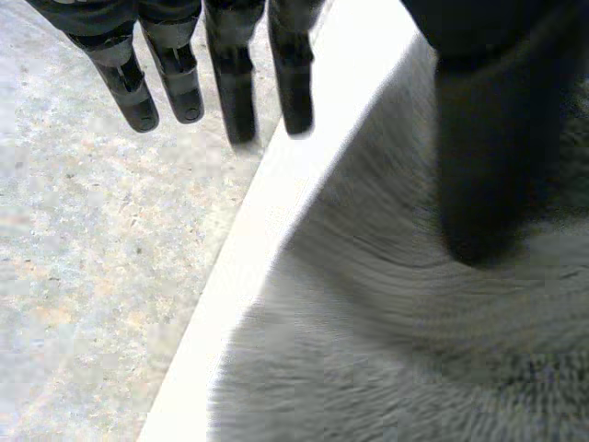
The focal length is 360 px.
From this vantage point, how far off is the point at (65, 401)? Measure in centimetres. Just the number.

41.7

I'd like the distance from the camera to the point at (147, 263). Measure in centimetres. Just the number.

47.0

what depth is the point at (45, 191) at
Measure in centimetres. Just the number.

42.7

